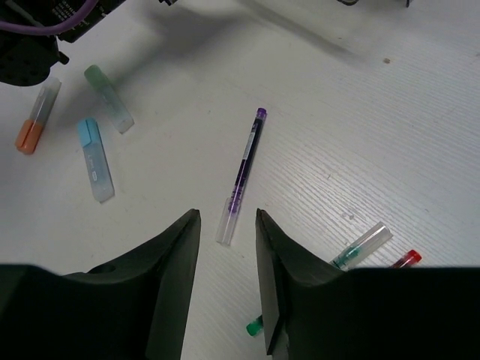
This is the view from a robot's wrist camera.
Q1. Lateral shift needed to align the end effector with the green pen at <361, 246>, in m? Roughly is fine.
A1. right 0.10 m

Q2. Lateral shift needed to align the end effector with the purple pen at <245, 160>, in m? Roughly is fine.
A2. right 0.01 m

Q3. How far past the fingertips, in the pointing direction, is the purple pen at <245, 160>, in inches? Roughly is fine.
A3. ~5 in

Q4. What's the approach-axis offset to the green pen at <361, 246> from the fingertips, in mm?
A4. ~30 mm

